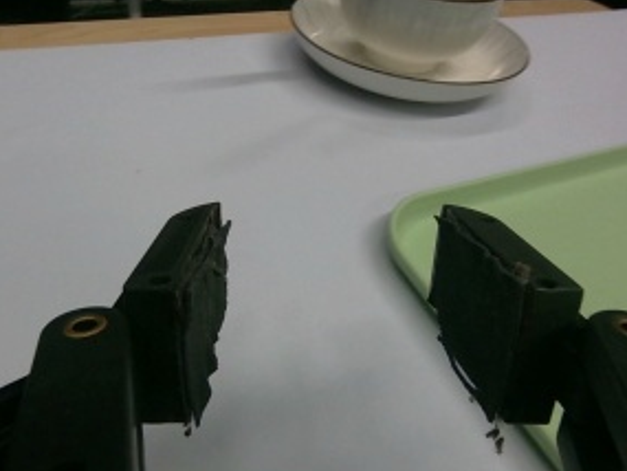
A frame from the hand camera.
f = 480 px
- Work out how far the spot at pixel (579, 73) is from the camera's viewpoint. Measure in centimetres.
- Roughly 43.0cm.
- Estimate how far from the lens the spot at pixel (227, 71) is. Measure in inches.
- Roughly 13.5in.
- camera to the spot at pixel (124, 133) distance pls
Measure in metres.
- Roughly 0.273m.
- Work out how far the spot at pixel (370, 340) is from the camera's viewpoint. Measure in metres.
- Roughly 0.196m.
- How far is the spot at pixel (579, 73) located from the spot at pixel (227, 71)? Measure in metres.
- Roughly 0.311m.
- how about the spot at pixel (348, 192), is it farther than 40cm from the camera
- No.
